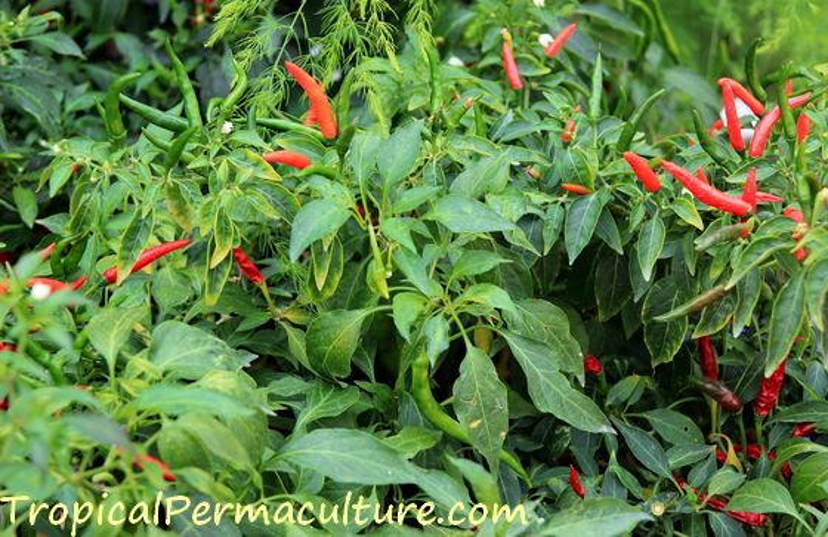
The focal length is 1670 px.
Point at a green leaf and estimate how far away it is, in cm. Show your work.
Position in the image: (481, 404)
Opposite edges: (470, 346), (494, 469)
Size in the image = sqrt((494 - 470)^2 + (469 - 346)^2) = 125 px
True size ≈ 6.7 cm
Distance = focal length * true size / size in the image = 1670 * 6.7 / 125 = 89.5 cm
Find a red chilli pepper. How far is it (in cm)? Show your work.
Position in the image: (707, 191)
Opposite edges: (661, 164), (745, 213)
Size in the image = sqrt((745 - 661)^2 + (213 - 164)^2) = 97 px
True size ≈ 5.3 cm
Distance = focal length * true size / size in the image = 1670 * 5.3 / 97 = 91.2 cm
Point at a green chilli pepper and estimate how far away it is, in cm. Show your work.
Position in the image: (442, 416)
Opposite edges: (411, 377), (528, 483)
Size in the image = sqrt((528 - 411)^2 + (483 - 377)^2) = 158 px
True size ≈ 8.7 cm
Distance = focal length * true size / size in the image = 1670 * 8.7 / 158 = 92.0 cm
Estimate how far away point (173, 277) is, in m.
0.982
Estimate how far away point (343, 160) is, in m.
0.950
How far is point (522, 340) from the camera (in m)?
0.922
